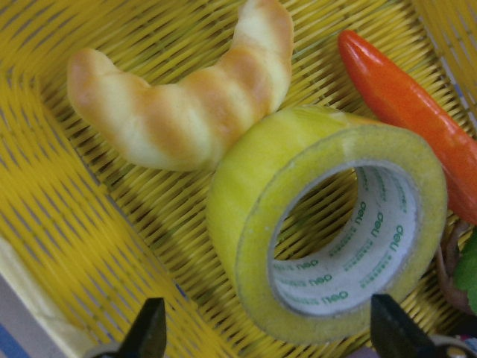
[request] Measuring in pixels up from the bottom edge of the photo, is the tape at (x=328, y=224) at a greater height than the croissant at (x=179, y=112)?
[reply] No.
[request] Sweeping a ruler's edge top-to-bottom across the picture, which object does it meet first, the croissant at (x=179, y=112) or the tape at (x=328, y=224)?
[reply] The croissant.
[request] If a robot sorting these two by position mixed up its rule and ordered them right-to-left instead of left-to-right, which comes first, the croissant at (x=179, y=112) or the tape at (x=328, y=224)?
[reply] The tape.
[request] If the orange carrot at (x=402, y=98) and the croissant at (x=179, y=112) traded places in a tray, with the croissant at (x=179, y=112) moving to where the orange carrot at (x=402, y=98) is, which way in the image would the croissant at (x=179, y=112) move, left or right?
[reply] Right.
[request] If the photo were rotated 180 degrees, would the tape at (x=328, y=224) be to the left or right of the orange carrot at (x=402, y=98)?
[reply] Right.
